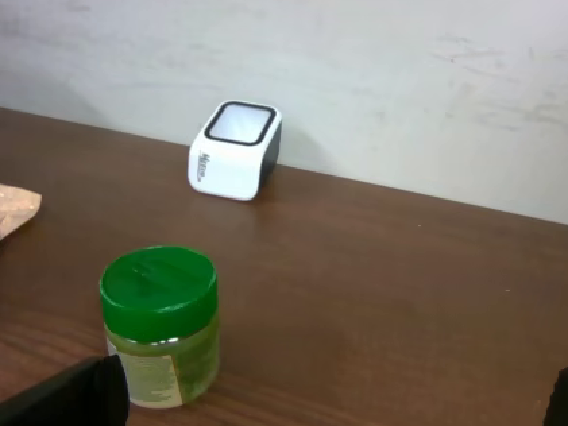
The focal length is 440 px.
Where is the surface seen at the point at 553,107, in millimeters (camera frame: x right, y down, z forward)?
(330, -130, 502)

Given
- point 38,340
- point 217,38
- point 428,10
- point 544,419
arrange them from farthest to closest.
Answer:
point 217,38 > point 428,10 > point 38,340 > point 544,419

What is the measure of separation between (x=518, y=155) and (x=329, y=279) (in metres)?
0.32

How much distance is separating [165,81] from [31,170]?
216 mm

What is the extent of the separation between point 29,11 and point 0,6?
0.159ft

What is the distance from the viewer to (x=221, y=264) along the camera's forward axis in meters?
0.43

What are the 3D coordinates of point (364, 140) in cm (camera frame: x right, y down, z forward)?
(11.4, -10.0, 60.6)

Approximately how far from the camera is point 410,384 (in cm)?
31.0

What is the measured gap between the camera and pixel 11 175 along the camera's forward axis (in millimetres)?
567

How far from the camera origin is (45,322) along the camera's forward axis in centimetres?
35.2

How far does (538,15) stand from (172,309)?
497 mm

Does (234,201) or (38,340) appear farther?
(234,201)

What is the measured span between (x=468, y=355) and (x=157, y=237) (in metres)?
0.32

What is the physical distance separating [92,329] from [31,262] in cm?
11.7

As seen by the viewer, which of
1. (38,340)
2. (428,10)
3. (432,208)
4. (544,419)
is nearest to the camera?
(544,419)

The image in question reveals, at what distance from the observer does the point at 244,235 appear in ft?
1.58

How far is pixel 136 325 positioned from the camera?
9.78 inches

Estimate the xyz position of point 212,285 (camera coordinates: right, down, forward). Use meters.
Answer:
(-0.042, 0.043, 0.267)

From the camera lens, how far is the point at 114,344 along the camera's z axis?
26.2 cm

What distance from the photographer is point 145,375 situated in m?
0.27

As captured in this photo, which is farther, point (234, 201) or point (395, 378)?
point (234, 201)

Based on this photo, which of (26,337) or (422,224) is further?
(422,224)

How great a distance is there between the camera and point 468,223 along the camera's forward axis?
1.779ft
